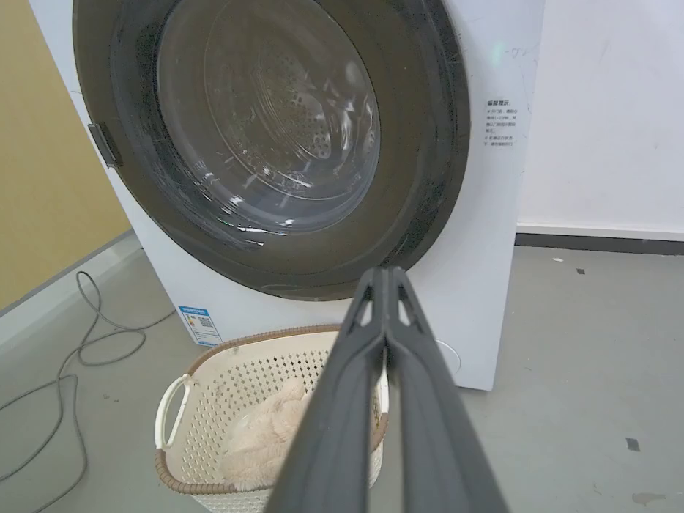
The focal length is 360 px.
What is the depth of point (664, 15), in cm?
67.1
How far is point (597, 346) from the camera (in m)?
0.718
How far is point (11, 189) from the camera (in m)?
0.866
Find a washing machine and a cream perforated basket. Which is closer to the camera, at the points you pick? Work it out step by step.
Washing machine: at (307, 123), depth ≈ 47.8 cm
Cream perforated basket: at (238, 374), depth ≈ 62.5 cm
Compare the depths: 47.8 < 62.5
Closer to the camera: washing machine
